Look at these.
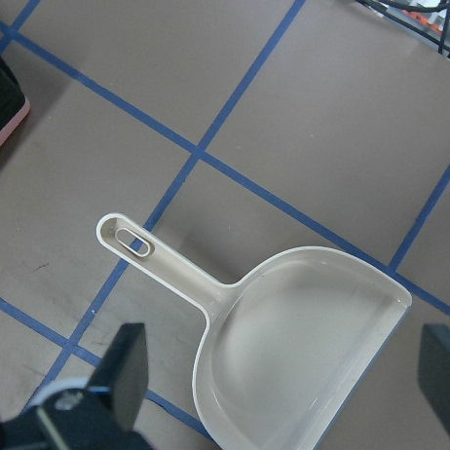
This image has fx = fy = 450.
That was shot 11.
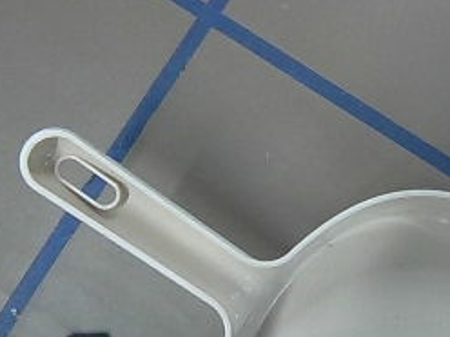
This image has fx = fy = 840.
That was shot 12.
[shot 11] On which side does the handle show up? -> Left
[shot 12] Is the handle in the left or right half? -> Left
